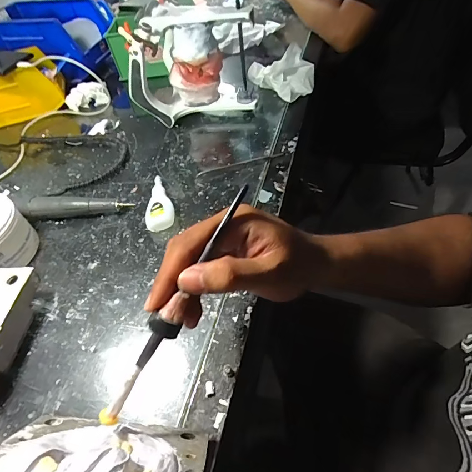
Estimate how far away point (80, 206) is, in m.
0.408
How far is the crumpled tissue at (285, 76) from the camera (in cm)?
55.5
